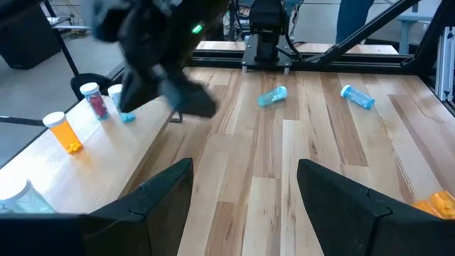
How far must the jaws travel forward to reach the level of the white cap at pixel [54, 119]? Roughly 20.3 centimetres ahead of the tips.
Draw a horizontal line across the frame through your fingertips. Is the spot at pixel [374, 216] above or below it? The spot at pixel [374, 216] appears below the fingertips in the frame.
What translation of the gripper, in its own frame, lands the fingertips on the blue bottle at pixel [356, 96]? It's 24.8 centimetres to the right, 4.0 centimetres down and 36.6 centimetres forward in the gripper's frame.
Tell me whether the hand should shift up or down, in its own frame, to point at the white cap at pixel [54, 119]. In the gripper's frame, pointing straight at the white cap at pixel [54, 119] requires the gripper to move down.
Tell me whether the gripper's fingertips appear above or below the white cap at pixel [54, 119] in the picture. The gripper's fingertips appear below the white cap at pixel [54, 119] in the picture.
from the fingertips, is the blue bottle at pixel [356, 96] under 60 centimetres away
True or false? True
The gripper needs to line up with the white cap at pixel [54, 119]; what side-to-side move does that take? About 25.2 centimetres to the left, I think.
